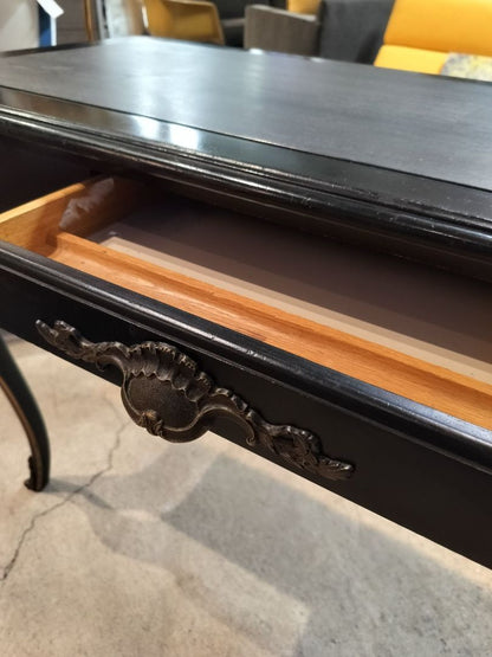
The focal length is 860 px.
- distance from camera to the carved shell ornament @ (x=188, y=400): 470 millimetres
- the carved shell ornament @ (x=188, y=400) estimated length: 190 millimetres
